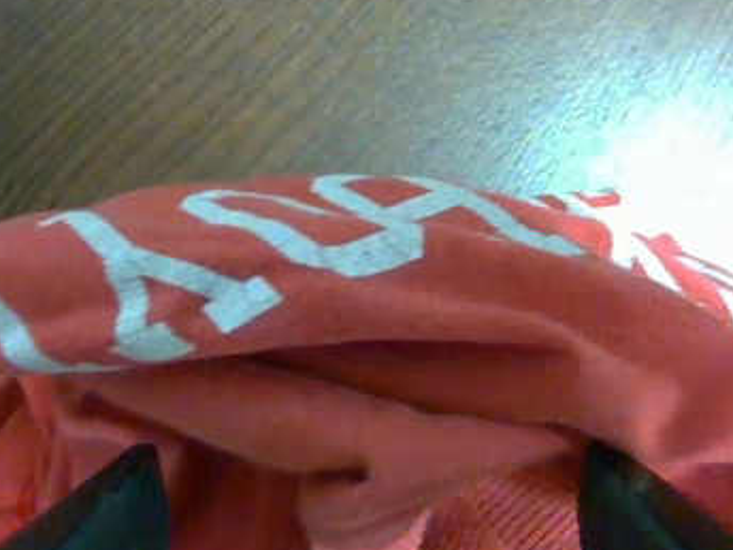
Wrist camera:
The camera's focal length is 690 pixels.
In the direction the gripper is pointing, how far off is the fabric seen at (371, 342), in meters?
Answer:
0.005 m
